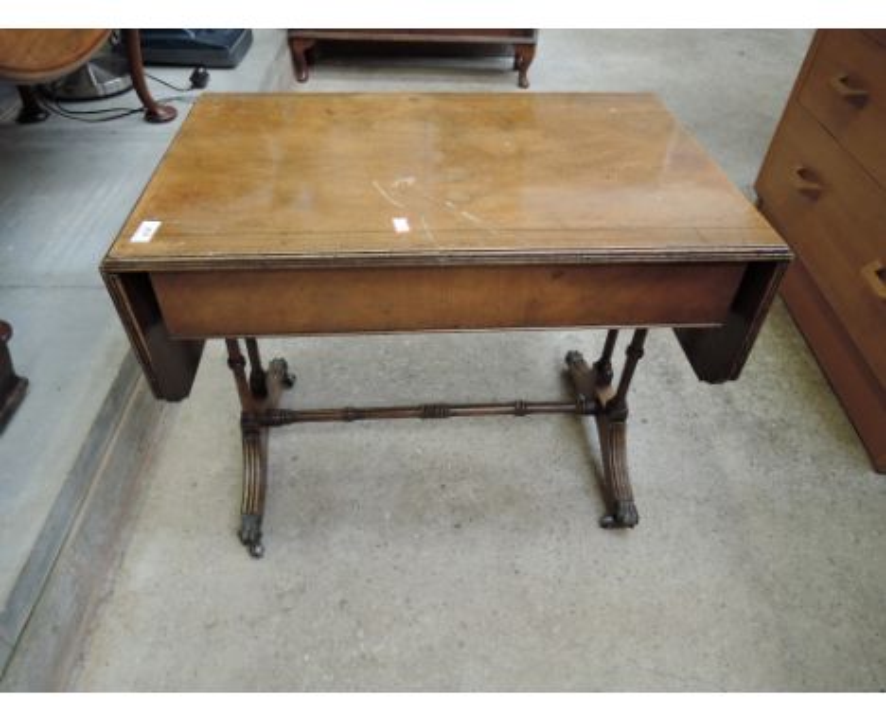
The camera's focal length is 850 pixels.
Operator: How much distance separates the camera from the wooden drawer front located at (x=442, y=298)?
A: 1.61m
B: 2.33m
C: 3.39m
D: 1.11m
Robot: D
Operator: I'd like to know which is nearer the camera: the carved table leg located at (x=254, y=432) or the mahogany sofa table located at (x=438, y=246).
A: the carved table leg
B: the mahogany sofa table
Robot: B
Operator: What's nearer the camera in this picture, the spot at pixel (x=686, y=481) or the spot at pixel (x=8, y=243)?
A: the spot at pixel (x=8, y=243)
B: the spot at pixel (x=686, y=481)
Robot: B
